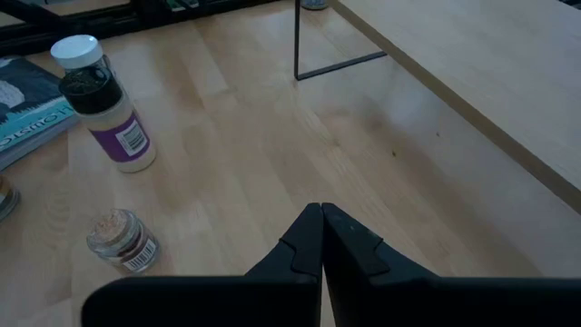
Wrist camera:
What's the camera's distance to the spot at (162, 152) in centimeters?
35.6 cm.
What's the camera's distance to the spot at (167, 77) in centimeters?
44.5 cm.
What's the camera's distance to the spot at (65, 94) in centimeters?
25.5 cm.
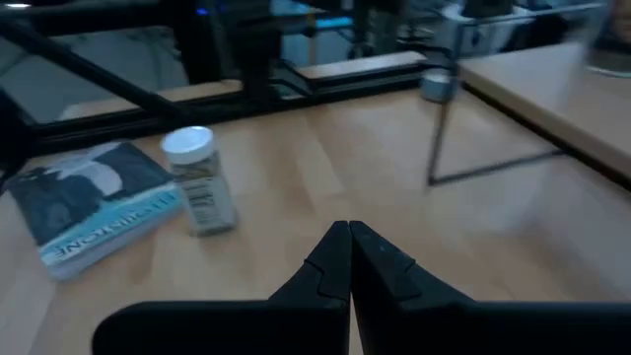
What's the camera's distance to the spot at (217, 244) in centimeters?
33.0 cm.
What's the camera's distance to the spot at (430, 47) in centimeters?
281.0 cm.
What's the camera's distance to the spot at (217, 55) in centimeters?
87.2 cm.
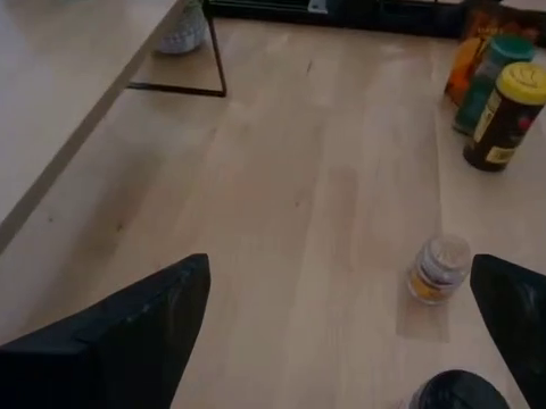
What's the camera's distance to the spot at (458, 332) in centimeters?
29.2 cm.
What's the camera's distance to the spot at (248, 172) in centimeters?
41.8 cm.
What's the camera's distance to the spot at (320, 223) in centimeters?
36.9 cm.
